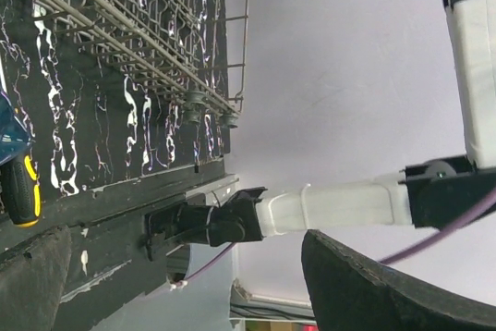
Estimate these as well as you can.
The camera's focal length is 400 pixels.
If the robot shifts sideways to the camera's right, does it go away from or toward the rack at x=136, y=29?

away from

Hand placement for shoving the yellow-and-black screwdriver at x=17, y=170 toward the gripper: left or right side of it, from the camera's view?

left

